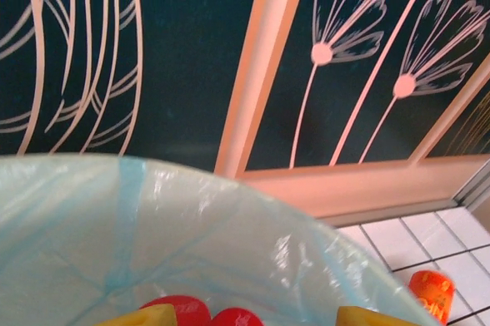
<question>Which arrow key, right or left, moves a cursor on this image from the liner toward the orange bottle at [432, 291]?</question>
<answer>Right</answer>
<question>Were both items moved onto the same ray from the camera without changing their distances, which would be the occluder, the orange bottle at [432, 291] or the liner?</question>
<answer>The liner</answer>
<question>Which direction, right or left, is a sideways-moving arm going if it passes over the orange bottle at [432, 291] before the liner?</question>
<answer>Left</answer>
